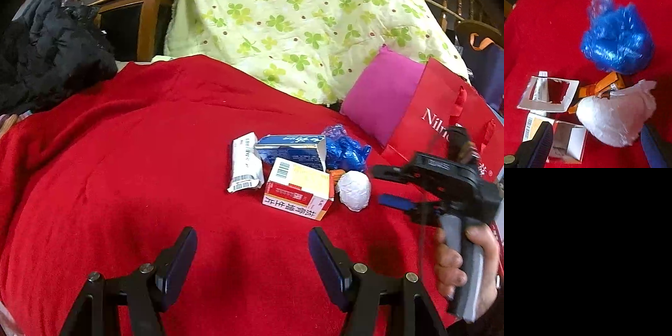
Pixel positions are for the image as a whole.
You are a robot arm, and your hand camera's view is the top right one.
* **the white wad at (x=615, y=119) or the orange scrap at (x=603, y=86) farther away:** the orange scrap
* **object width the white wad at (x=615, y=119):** 6.3 centimetres
